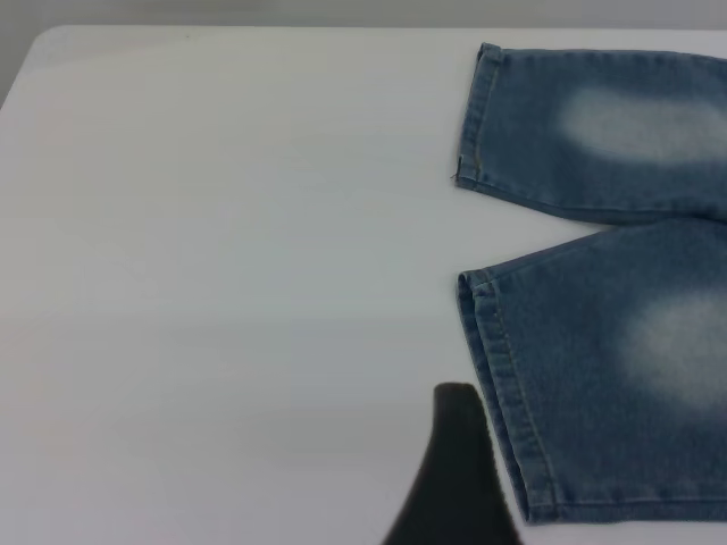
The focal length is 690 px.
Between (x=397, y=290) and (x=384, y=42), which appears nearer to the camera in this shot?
(x=397, y=290)

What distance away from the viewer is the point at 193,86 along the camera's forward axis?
2.212ft

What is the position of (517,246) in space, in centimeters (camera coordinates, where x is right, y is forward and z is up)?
(11.3, 54.0, 2.6)

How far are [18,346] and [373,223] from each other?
0.901 ft

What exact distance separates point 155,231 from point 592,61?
0.437m

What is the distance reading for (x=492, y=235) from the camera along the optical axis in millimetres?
548

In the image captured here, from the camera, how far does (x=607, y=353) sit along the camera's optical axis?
472 mm

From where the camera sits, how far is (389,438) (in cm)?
44.3

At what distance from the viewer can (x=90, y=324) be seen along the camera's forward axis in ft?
1.660

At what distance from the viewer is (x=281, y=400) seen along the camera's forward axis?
1.521 feet

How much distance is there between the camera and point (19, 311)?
51.4 cm

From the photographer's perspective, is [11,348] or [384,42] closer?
[11,348]

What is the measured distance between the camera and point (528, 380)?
46.2 cm

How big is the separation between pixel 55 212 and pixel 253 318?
20.4cm

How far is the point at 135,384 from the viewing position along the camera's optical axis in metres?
0.475

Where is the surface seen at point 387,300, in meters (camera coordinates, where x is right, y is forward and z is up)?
(0.012, 0.512, -0.014)

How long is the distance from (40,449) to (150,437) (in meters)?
0.069

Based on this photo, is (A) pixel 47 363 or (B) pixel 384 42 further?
(B) pixel 384 42

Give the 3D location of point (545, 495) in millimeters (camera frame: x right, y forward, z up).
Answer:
(104, 416, -128)

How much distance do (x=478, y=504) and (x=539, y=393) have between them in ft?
1.257

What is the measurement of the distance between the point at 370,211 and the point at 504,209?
0.109 metres
